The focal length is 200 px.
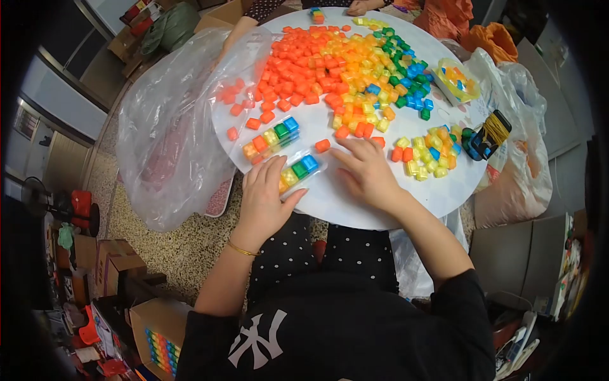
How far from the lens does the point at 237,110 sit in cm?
41.0

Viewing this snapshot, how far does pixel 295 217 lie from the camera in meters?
0.483

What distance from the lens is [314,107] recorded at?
40.3cm

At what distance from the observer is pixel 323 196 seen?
0.355 meters

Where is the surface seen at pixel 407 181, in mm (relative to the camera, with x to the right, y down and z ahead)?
(207, -10, 350)

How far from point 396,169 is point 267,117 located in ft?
0.955

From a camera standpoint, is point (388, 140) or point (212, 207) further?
point (212, 207)

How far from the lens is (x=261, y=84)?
41.8cm

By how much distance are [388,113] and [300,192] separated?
26.1 centimetres

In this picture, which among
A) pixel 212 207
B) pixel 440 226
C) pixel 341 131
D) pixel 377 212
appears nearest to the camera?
pixel 440 226

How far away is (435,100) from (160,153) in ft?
2.815

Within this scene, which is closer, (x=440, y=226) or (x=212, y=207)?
(x=440, y=226)

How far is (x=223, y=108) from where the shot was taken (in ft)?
1.388

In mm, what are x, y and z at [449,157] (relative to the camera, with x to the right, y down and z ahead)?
(325, -64, 341)

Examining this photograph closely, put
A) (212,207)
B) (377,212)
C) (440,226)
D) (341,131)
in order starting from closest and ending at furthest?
(440,226), (377,212), (341,131), (212,207)

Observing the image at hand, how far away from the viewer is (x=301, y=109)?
15.93 inches

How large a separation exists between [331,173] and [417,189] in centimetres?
18.5

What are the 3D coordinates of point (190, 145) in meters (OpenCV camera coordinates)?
(-0.261, -0.094, 0.390)

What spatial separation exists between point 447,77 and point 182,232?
1.407 m

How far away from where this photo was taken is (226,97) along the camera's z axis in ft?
1.384

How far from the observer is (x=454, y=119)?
1.226 feet

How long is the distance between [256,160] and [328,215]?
0.170 metres
